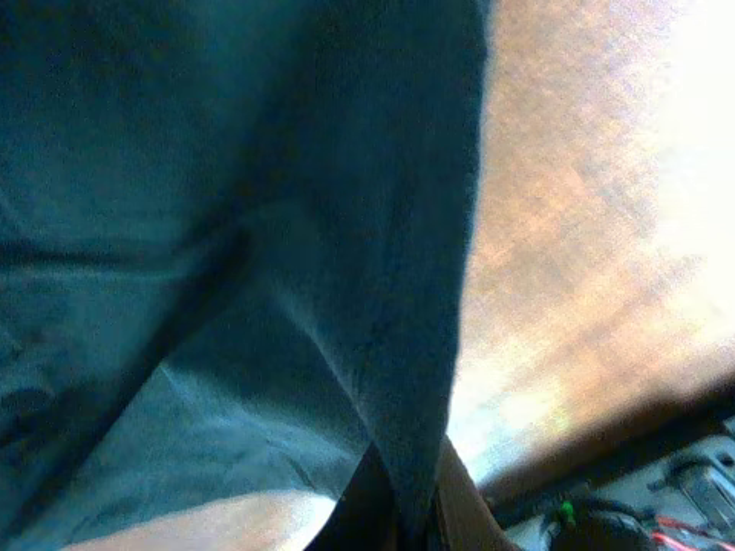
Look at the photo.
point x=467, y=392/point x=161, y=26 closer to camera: point x=161, y=26
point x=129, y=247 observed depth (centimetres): 32.1
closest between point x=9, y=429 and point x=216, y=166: point x=216, y=166
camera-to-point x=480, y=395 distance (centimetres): 29.8
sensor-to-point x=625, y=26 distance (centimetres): 19.0
